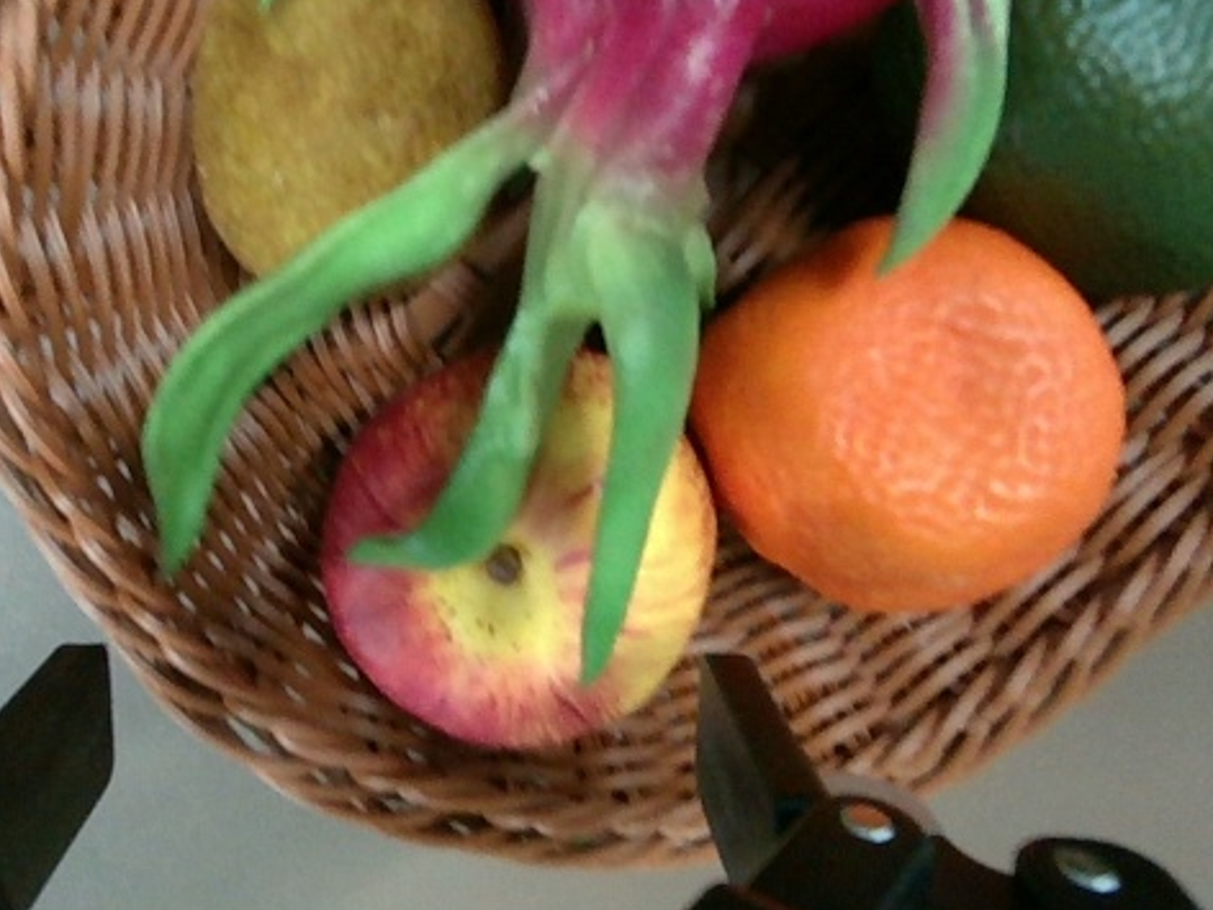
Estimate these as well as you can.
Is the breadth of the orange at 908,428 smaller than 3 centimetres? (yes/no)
no

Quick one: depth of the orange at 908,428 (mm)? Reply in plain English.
In this image, the depth of the orange at 908,428 is roughly 157 millimetres.

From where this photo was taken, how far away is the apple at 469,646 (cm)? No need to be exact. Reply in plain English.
The apple at 469,646 appears at a camera distance of 17 centimetres.

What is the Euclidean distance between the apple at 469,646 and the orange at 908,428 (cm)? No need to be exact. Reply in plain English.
The estimated distance from the orange at 908,428 to the apple at 469,646 is 8 centimetres.

